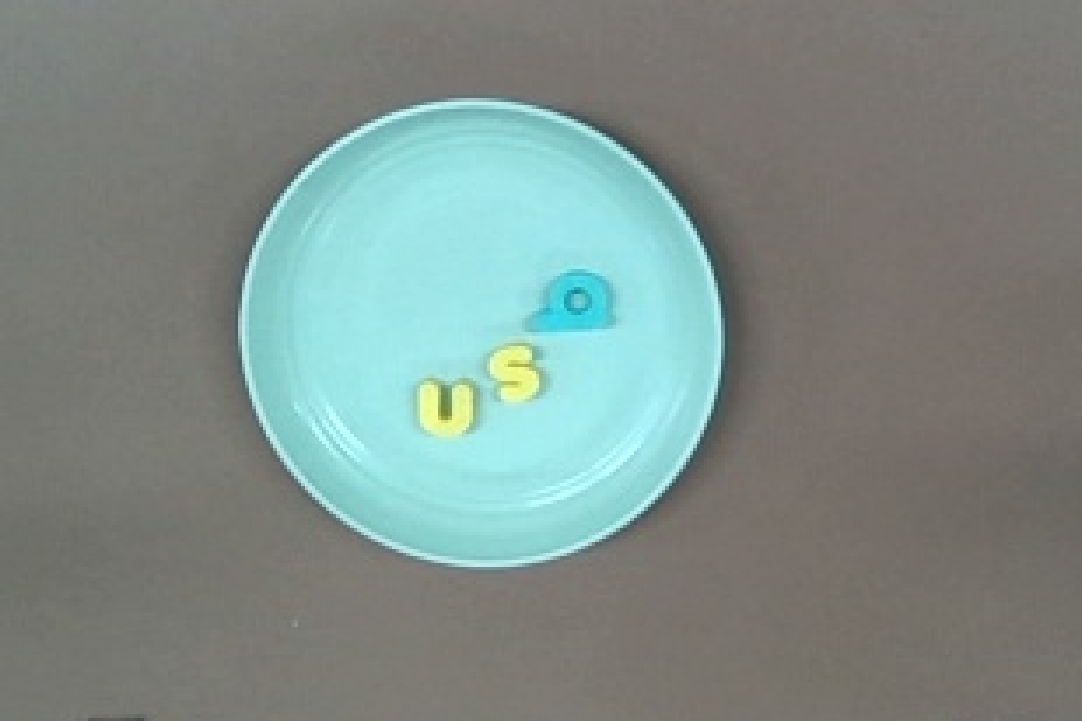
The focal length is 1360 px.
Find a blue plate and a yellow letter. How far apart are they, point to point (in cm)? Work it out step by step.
Blue plate: pixel (477, 299), depth: about 57.4 cm
Yellow letter: pixel (516, 369), depth: about 57.4 cm
Gap across the image: about 3.4 cm
Depth gap = 57.4 - 57.4 = 0.0 cm
Total distance = sqrt(gap across the image^2 + depth gap^2) = sqrt(3.4^2 + 0.0^2) = 3.4 cm
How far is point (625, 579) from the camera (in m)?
0.602
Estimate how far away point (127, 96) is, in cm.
56.5
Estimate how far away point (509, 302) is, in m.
0.573
